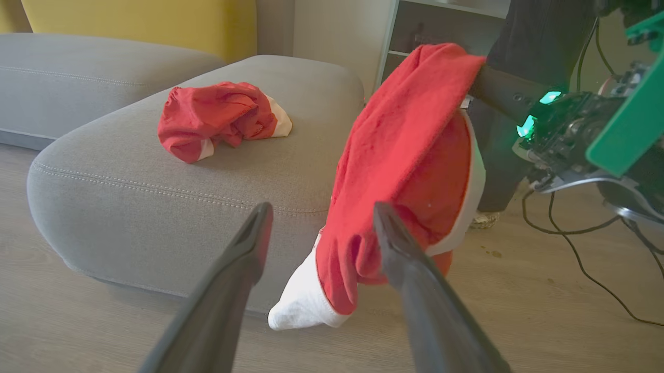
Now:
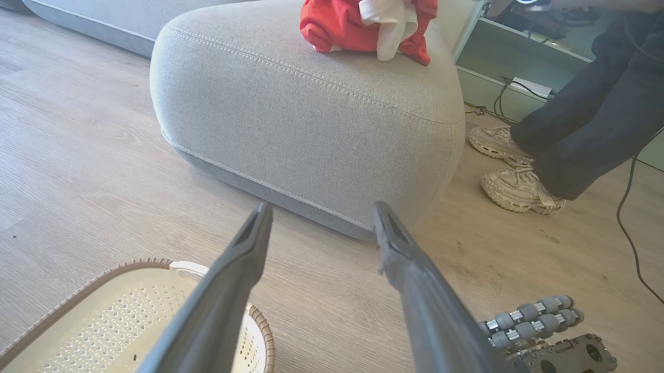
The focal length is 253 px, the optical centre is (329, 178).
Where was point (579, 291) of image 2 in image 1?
[527, 306]
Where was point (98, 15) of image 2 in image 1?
[0, 125]
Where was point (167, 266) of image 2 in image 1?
out of view
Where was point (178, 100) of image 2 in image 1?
[60, 232]
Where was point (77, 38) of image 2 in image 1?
out of view
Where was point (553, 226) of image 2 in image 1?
[494, 238]
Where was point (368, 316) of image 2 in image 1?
out of view
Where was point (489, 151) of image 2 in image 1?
hidden
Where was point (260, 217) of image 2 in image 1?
on the gripper
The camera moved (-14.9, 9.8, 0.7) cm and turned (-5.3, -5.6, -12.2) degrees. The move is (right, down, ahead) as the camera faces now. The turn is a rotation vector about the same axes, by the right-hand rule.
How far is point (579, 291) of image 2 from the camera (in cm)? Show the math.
Match in image 1: (527, 306)
Lens distortion: too large to triangulate
Depth ~ 64.8 cm
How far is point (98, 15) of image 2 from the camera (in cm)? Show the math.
Match in image 1: (0, 125)
Lens distortion: too large to triangulate
Depth ~ 84.5 cm
